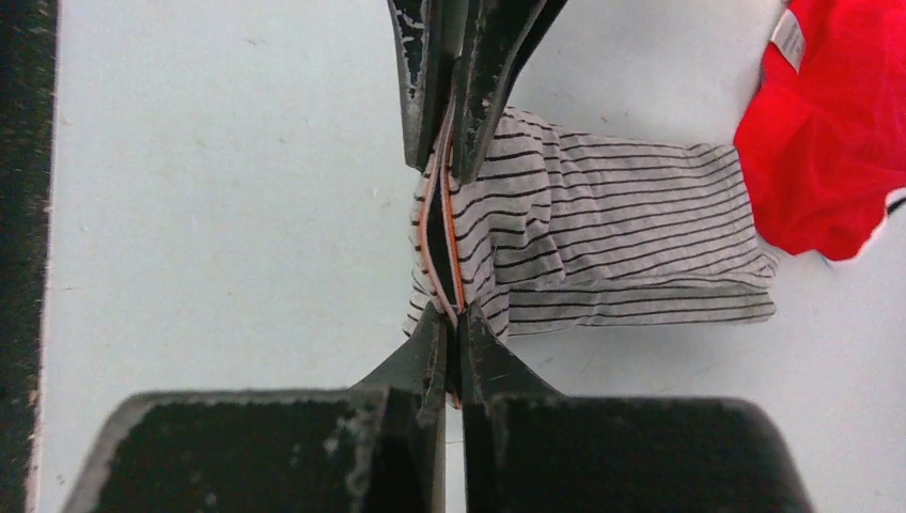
In the camera's view, which direction should the gripper travel to reach the underwear located at (x=631, y=236), left or right?
right
If the image were rotated 180 degrees, which side would the underwear located at (x=631, y=236) be on, right or left?
left
